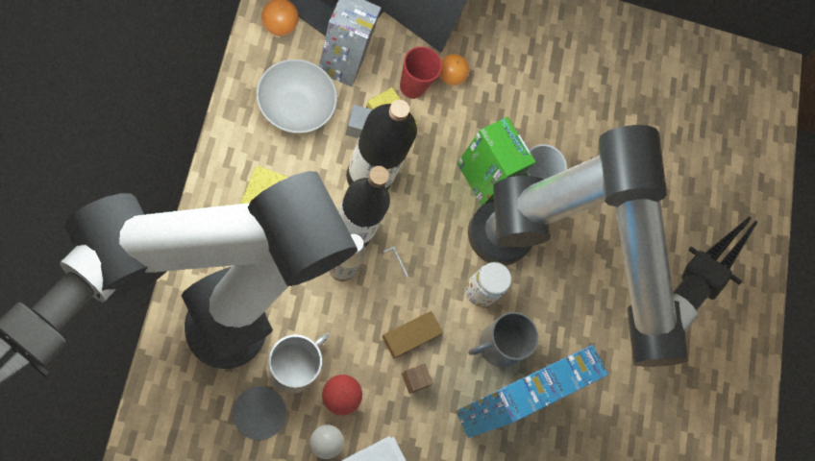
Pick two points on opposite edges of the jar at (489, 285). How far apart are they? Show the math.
Real size ≈ 5.9 cm
Edge pixels: (477, 272), (500, 297)
Size in the image = √((500 - 477)² + (297 - 272)²) = 34 px
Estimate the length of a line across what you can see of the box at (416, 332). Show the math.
Real size ≈ 10.0 cm
Edge pixels: (387, 347), (436, 323)
Size in the image = √((436 - 387)² + (347 - 323)²) = 55 px
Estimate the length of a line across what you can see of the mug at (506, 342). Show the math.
Real size ≈ 10.9 cm
Edge pixels: (487, 361), (530, 319)
Size in the image = √((530 - 487)² + (361 - 319)²) = 60 px
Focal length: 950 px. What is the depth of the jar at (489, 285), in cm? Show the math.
Depth = focal length · real size / size in the image = 950 · 5.9 / 34 = 164.9 cm
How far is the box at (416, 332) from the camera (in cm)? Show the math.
Depth = focal length · real size / size in the image = 950 · 10.0 / 55 = 172.7 cm
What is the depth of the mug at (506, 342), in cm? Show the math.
Depth = focal length · real size / size in the image = 950 · 10.9 / 60 = 172.6 cm
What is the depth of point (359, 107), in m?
1.778
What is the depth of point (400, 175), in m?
1.802
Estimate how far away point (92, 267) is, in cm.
130.1
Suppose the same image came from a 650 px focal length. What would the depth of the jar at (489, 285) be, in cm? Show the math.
Depth = focal length · real size / size in the image = 650 · 5.9 / 34 = 112.8 cm
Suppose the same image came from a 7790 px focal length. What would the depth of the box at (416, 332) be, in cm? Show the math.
Depth = focal length · real size / size in the image = 7790 · 10.0 / 55 = 1416.4 cm
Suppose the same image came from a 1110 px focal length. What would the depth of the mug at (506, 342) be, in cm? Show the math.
Depth = focal length · real size / size in the image = 1110 · 10.9 / 60 = 201.7 cm
